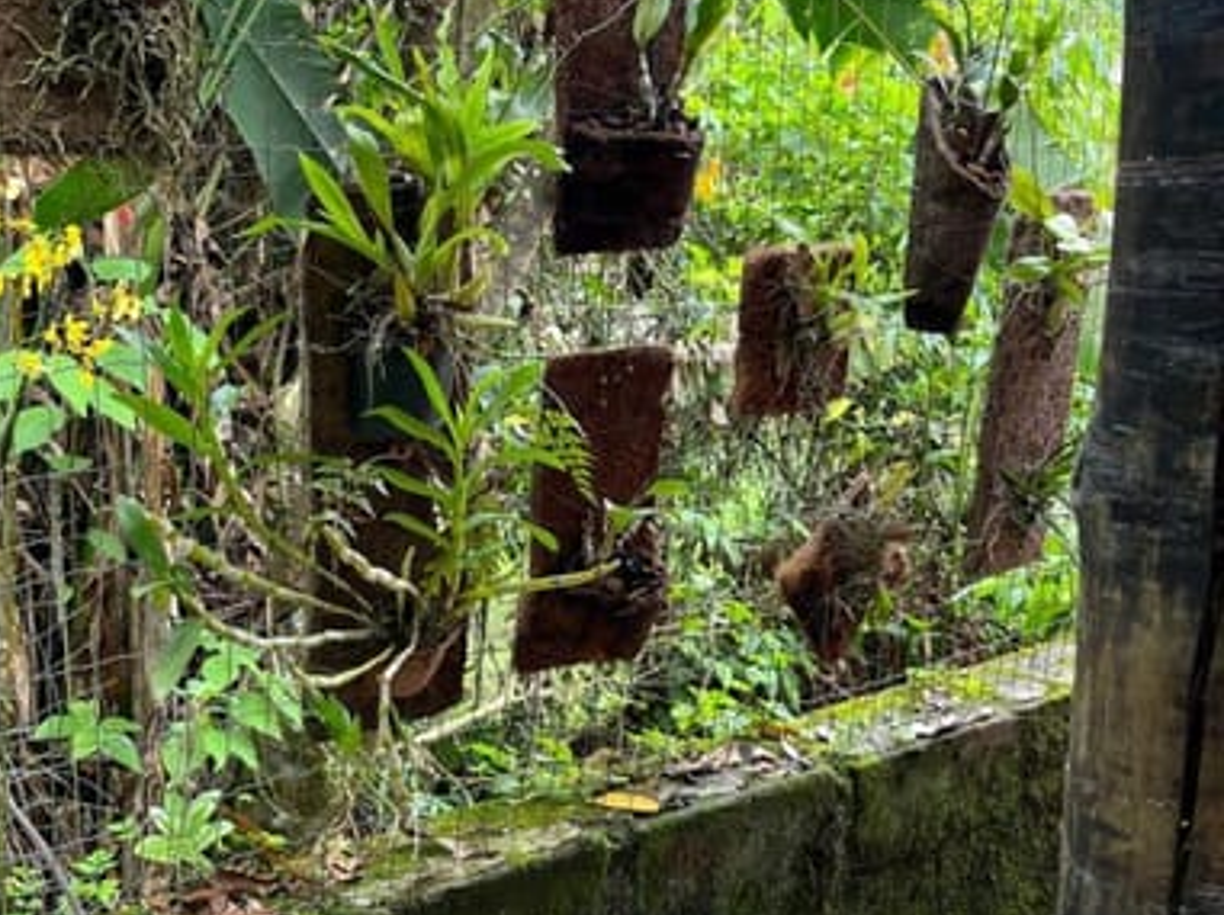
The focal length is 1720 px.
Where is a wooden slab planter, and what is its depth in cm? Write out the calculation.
Location: (374, 534)
Endpoints: (329, 245), (399, 714)
Size in pixels = sqrt((399 - 329)^2 + (714 - 245)^2) = 474 px
Physical size ≈ 47.6 cm
Distance = focal length * physical size / size in pixels = 1720 * 47.6 / 474 = 172.7 cm
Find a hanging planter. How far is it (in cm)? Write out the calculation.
Location: (1029, 380)
Endpoints: (997, 573), (1064, 191)
Size in pixels = sqrt((1064 - 997)^2 + (573 - 191)^2) = 388 px
Physical size ≈ 50.5 cm
Distance = focal length * physical size / size in pixels = 1720 * 50.5 / 388 = 223.9 cm
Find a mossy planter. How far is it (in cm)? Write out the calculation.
Location: (952, 203)
Endpoints: (936, 332), (962, 94)
Size in pixels = sqrt((962 - 936)^2 + (332 - 94)^2) = 239 px
Physical size ≈ 27.8 cm
Distance = focal length * physical size / size in pixels = 1720 * 27.8 / 239 = 200.1 cm
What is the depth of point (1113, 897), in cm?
107.3
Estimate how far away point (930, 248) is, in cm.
200.5
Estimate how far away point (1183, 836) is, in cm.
104.9
